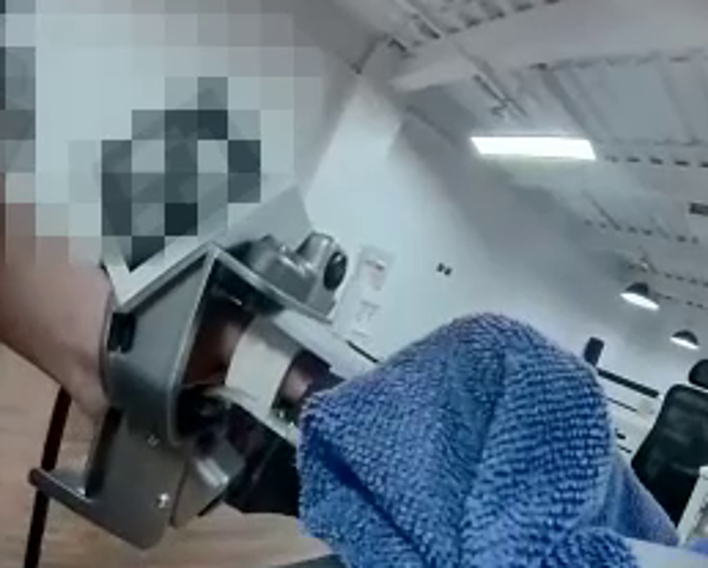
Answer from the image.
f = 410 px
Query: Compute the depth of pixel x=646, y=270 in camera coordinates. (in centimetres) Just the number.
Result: 438.5
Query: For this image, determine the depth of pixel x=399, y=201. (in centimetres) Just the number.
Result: 416.2
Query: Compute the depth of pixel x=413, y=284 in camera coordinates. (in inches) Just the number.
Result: 176.1
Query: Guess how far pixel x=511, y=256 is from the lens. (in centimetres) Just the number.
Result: 497.3
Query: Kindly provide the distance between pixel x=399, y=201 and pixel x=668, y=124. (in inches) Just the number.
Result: 101.0
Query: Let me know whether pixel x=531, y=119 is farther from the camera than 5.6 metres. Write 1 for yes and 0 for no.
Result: 0
